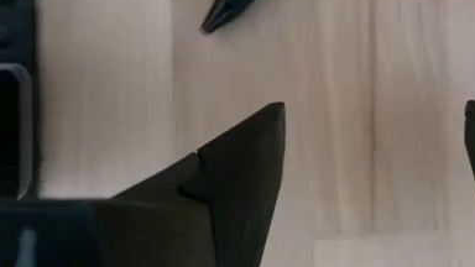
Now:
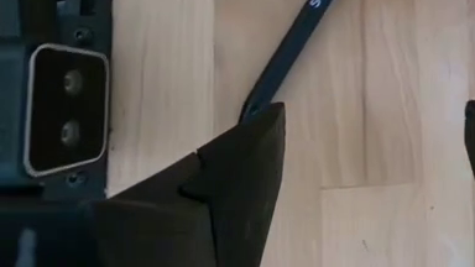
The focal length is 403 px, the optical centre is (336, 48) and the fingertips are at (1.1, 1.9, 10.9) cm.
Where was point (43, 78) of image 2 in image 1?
out of view
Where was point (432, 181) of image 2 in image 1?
[461, 228]
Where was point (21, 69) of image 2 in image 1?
out of view
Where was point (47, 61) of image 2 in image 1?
out of view
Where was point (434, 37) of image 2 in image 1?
[471, 33]
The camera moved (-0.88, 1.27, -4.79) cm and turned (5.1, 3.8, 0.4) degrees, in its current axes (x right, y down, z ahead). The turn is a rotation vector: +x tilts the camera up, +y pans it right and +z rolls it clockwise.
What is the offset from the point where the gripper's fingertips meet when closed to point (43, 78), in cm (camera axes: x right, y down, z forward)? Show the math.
Match in image 1: out of view, so can't triangulate
Depth: about 11.9 cm
Right of the camera = (x - centre x) * depth / focal length = (43 - 336) * 11.9 / 403 = -8.7 cm
Down from the camera = (y - centre y) * depth / focal length = (78 - 48) * 11.9 / 403 = 0.9 cm
Offset = (right, down, depth) - fingertips = (-8.7, 0.9, 11.9) - (1.1, 1.9, 10.9) = (-9.8, -1.0, 1.0) cm
Between the fingers? no
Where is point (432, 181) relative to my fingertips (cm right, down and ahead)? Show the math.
Match in image 1: (461, 228)
Lens distortion: small
With the camera's turn undone = (461, 228) rotated by (-5.1, -3.8, -0.4) degrees = (439, 268)
Shift in y = 268 - 181 = 87 px
Pixels from centre = 268 - 48 = 220 px
Depth = (focal length * move down - pixels from centre * move ahead) / shift = (403 * 1.27 - 220 * (-4.79)) / 87 = (511.81 - (-1053.8)) / 87 = 1565.61 / 87 = 18.0 cm
Right of the camera = (x - centre x) * depth / focal length = (432 - 336) * 18.0 / 403 = 4.3 cm
Down from the camera = (y - centre y) * depth / focal length = (181 - 48) * 18.0 / 403 = 5.9 cm
Offset = (right, down, depth) - fingertips = (4.3, 5.9, 18.0) - (1.1, 1.9, 10.9) = (3.2, 4.0, 7.1) cm
Between the fingers? no
